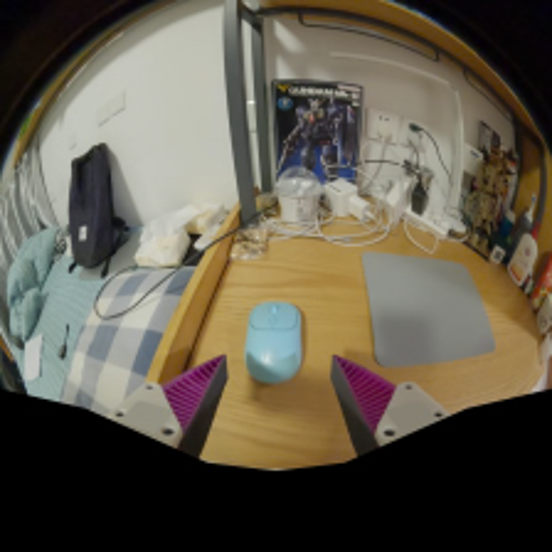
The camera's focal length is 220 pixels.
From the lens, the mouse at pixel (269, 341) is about 0.23 m away.
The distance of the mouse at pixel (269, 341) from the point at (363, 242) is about 0.27 m.
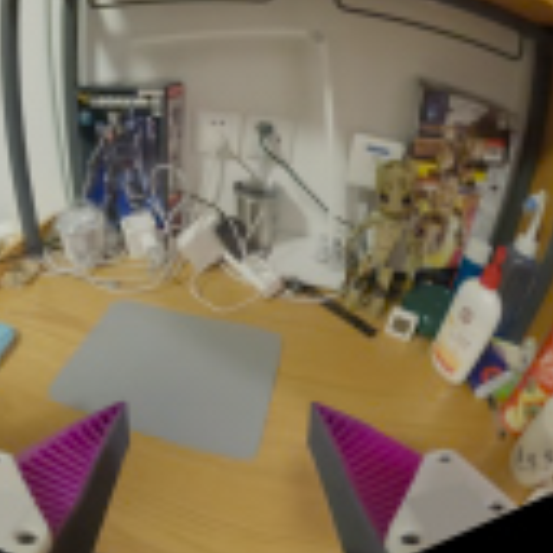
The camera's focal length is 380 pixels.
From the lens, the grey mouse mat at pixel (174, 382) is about 0.44 m away.
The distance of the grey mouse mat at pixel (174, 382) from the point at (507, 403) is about 0.46 m.
